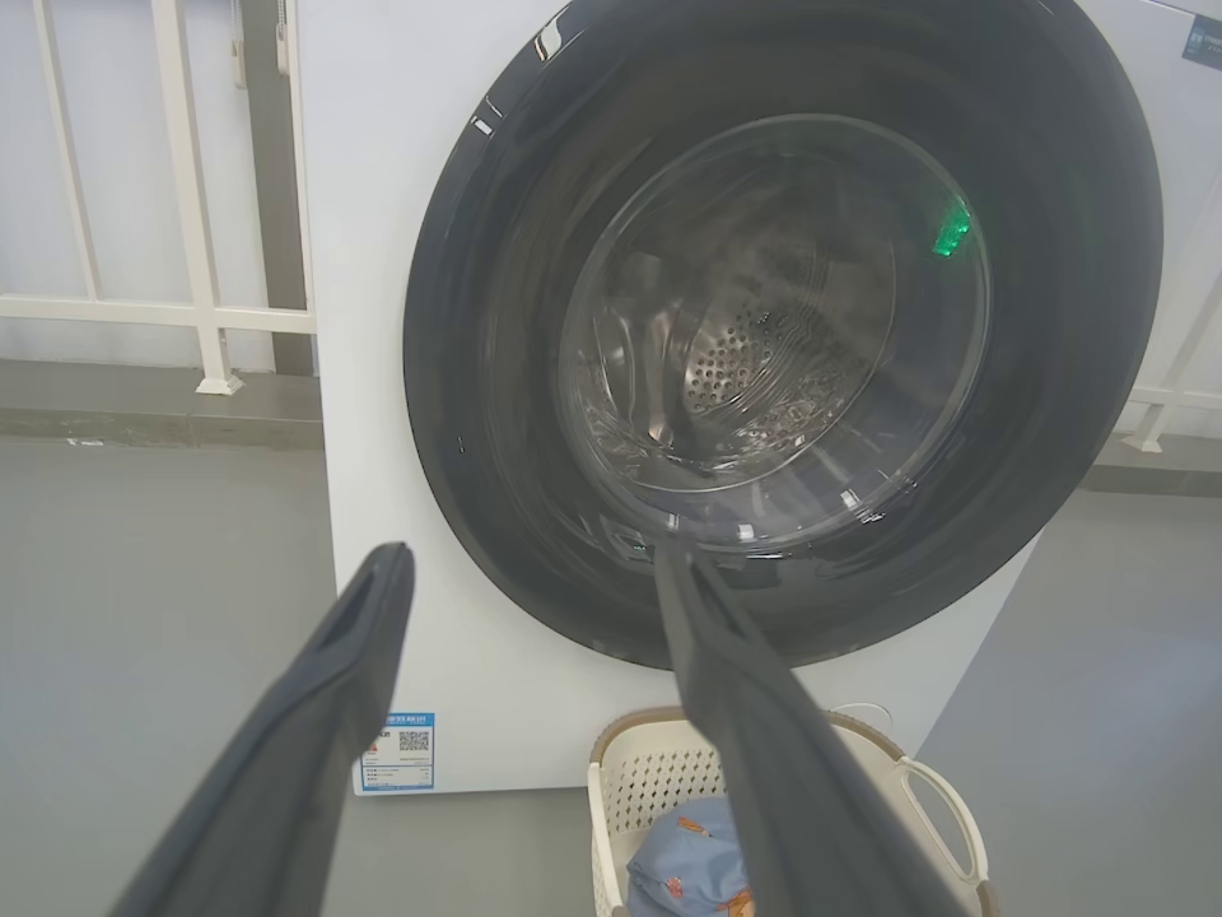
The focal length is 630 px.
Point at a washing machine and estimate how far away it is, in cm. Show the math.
Position in the image: (747, 246)
Opposite edges: (322, 396), (1124, 396)
Span in pixels = 1124 - 322 = 802 px
True span ~ 50.9 cm
Depth = focal length * true span / span in pixels = 630 * 50.9 / 802 = 40.0 cm
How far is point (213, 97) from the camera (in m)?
0.880
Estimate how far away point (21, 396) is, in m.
1.001
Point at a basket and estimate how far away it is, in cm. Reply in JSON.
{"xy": [657, 768], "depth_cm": 55.3}
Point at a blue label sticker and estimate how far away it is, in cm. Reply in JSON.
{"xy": [396, 762], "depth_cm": 54.0}
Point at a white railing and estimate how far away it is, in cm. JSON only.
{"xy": [204, 313], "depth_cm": 100.9}
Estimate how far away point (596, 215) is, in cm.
36.0
